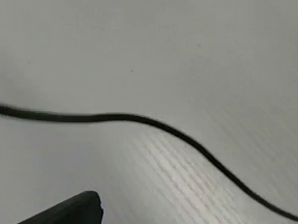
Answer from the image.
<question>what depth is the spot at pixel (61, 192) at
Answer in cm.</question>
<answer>approximately 29.6 cm</answer>
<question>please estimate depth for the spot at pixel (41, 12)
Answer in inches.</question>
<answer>approximately 15.1 in</answer>
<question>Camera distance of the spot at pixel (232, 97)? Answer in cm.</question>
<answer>approximately 29.2 cm</answer>
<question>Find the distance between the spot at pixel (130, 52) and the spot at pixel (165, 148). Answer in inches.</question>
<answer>approximately 3.6 in</answer>
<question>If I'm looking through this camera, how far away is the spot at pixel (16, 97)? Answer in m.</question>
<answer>approximately 0.346 m</answer>
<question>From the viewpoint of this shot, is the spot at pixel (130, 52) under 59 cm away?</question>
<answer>yes</answer>
